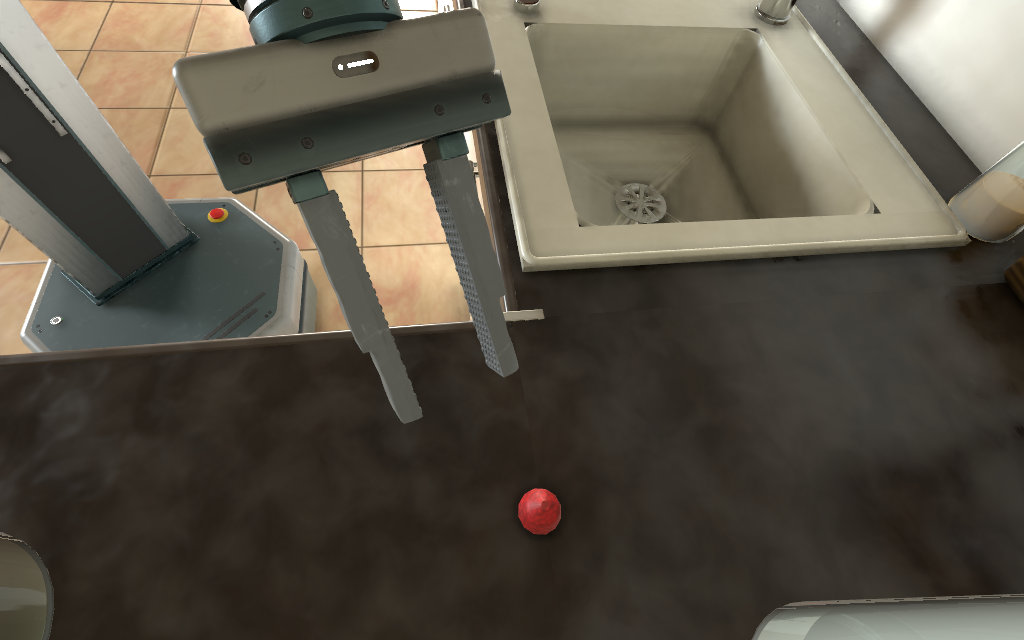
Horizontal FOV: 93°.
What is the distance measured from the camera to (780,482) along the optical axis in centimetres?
38.2

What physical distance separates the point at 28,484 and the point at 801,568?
54.2 centimetres

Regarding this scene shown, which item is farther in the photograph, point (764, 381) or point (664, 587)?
point (764, 381)

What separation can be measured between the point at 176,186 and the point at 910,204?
189.6 cm

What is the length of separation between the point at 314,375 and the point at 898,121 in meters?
0.78

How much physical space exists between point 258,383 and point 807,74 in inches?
30.18

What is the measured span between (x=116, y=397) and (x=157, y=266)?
0.96 metres

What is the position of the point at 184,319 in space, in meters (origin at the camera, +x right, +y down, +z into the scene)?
(-0.733, -0.001, 1.083)

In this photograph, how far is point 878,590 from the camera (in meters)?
0.35

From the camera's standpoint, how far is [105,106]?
1.73 metres

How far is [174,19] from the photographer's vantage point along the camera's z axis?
2.02m

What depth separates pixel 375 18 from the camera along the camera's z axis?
0.20 metres

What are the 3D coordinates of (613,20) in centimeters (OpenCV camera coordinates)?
(14.2, -41.8, 67.6)

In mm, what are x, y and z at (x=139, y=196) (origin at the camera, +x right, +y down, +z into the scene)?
(-785, -260, 1019)

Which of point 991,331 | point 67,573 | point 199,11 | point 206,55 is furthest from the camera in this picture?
point 199,11

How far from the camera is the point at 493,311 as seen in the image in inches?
10.17

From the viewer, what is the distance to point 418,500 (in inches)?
13.67

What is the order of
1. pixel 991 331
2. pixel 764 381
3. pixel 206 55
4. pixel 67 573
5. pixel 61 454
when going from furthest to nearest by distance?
pixel 991 331
pixel 764 381
pixel 61 454
pixel 67 573
pixel 206 55

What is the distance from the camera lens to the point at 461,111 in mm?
220

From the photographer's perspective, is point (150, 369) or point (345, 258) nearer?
point (345, 258)

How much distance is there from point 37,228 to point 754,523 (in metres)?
1.23

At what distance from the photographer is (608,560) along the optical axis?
1.118 ft

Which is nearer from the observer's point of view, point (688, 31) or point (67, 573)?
point (67, 573)
